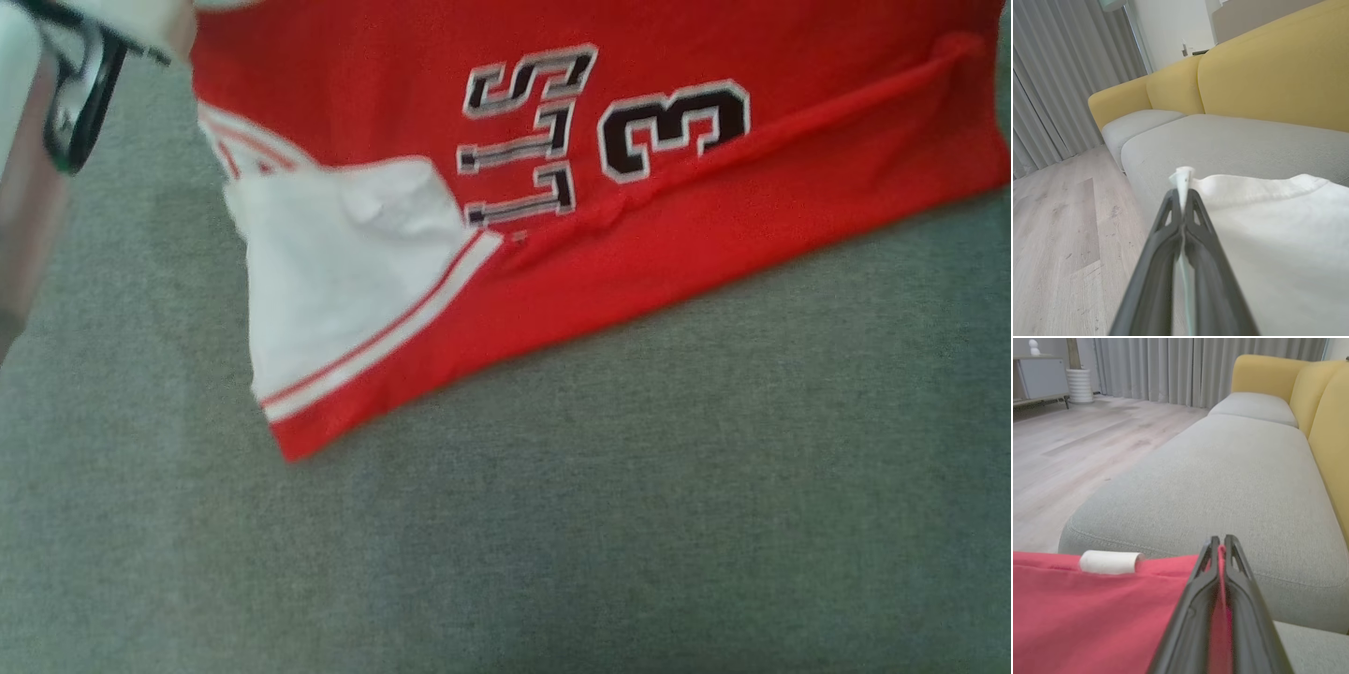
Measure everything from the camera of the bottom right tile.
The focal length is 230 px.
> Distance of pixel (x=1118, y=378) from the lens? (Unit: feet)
11.3ft
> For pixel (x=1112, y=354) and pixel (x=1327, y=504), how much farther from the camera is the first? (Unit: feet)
9.2ft
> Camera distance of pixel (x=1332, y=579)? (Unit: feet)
1.1ft
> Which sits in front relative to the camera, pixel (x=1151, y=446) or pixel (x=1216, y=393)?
pixel (x=1151, y=446)
